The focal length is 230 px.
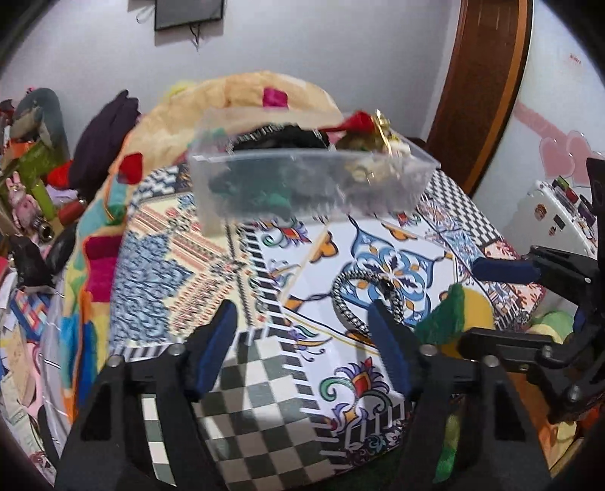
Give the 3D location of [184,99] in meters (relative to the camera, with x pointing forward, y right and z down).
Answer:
(0.543, -0.362, -0.442)

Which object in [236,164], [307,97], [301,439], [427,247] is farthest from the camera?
[307,97]

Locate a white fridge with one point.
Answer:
(559,215)

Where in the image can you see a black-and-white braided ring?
(362, 298)

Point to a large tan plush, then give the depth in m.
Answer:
(242, 98), 0.573 m

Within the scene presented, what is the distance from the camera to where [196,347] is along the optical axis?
75 millimetres

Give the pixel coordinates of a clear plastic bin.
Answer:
[310, 177]

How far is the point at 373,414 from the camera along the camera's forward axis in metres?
0.111

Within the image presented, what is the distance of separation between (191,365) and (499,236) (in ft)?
1.422

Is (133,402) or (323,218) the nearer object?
(133,402)

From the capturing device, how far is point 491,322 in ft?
0.312

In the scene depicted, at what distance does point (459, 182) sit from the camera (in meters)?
1.702

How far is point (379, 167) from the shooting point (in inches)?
7.97

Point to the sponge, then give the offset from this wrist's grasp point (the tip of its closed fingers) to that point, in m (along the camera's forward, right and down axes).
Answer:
(459, 313), offset (-0.030, 0.085, 0.003)

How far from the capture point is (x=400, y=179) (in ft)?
0.729

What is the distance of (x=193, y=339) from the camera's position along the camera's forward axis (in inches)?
3.10

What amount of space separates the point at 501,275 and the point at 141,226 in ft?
1.060

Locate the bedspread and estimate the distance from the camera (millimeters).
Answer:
(170, 264), 171 millimeters

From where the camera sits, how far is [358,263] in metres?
0.200

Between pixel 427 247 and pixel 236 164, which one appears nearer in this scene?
pixel 236 164

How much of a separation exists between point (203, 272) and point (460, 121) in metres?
2.263

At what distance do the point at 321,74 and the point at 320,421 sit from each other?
1.747 meters

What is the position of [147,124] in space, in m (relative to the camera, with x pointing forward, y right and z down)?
(0.518, -0.469, -0.361)
